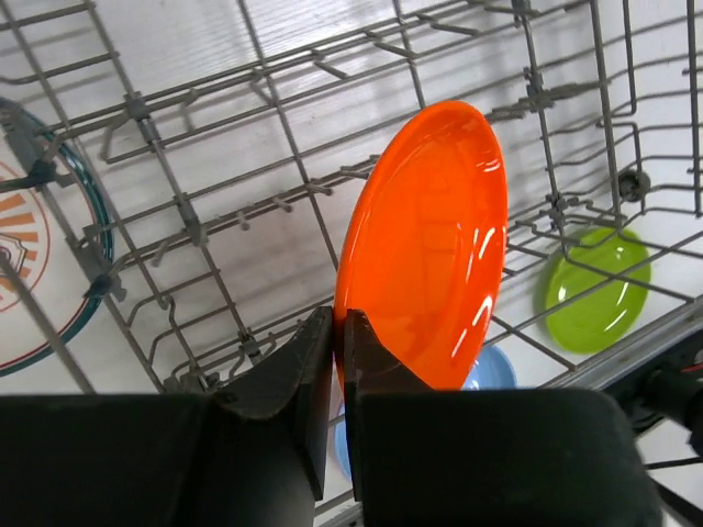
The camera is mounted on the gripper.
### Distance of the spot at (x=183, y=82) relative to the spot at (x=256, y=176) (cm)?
They're about 8.3 centimeters apart.

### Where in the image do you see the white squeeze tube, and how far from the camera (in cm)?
The camera can't see the white squeeze tube from here.

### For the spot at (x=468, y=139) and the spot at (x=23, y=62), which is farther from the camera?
The spot at (x=23, y=62) is deeper.

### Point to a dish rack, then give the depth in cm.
(x=199, y=220), 33.7 centimeters

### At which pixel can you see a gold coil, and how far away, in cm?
This photo doesn't show any gold coil.

